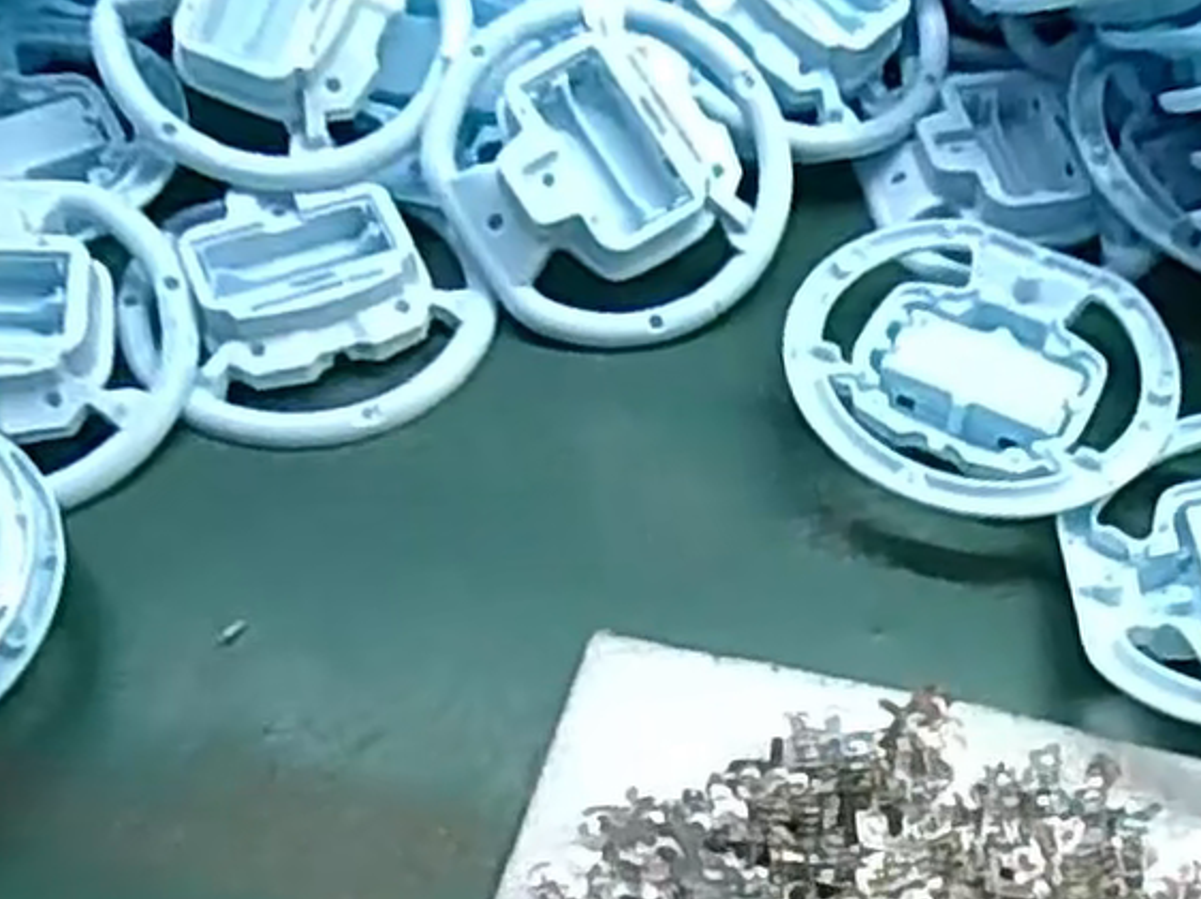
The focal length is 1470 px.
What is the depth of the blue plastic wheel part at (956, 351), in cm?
40.2
